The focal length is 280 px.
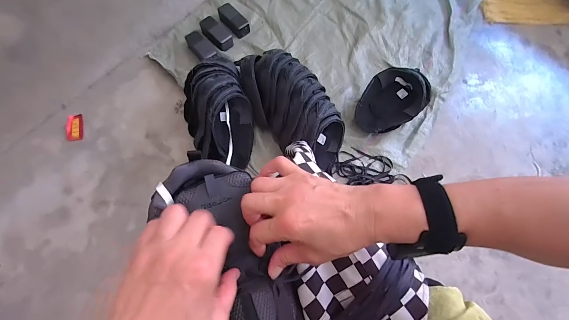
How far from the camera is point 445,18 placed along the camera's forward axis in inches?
42.25

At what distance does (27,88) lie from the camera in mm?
834

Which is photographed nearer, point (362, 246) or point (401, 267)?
point (362, 246)

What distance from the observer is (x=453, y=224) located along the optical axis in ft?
0.76

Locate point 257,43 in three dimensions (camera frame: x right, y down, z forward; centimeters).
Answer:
(-9.9, -42.8, 101.9)

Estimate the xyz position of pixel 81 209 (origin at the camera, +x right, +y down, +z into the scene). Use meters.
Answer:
(-0.603, 0.147, 0.826)

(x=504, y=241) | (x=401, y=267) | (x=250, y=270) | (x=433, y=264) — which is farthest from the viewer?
(x=433, y=264)

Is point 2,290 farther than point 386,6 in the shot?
No

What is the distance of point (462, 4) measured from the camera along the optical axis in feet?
3.62

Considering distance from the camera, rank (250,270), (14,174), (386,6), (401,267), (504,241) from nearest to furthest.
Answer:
(504,241) < (250,270) < (401,267) < (14,174) < (386,6)

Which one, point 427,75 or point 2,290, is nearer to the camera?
point 2,290

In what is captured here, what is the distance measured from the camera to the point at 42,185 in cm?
86.0

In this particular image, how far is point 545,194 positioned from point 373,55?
35.30 inches

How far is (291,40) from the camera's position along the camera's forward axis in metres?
1.03

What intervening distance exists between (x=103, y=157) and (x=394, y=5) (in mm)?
1200

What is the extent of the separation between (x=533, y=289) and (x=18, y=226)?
57.25 inches

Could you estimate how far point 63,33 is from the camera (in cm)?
79.9

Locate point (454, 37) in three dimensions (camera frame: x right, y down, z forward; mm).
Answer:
(635, -457, 1034)

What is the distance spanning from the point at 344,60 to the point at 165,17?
0.67 meters

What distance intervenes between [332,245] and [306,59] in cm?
87.6

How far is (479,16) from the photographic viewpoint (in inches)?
42.86

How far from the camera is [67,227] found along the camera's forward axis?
0.81 m

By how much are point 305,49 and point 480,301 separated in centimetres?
94.9
